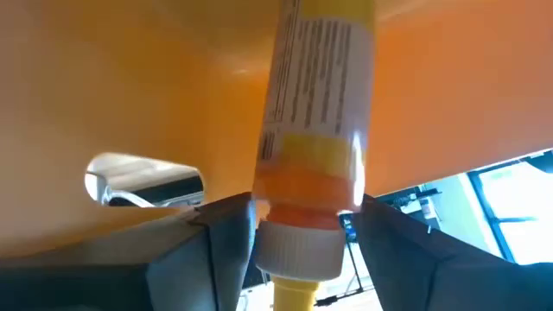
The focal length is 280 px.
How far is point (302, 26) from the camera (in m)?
0.094
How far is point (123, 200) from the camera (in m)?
0.311
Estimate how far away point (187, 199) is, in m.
0.338
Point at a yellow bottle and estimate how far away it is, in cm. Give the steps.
Pixel: (315, 130)
Edge pixels: (259, 150), (365, 158)
Span in pixels = √((365 - 259)² + (158 - 150)²) = 106 px
Physical span ≈ 3.6 cm
Distance from the camera = focal length · physical span / span in pixels = 280 · 3.6 / 106 = 9.5 cm
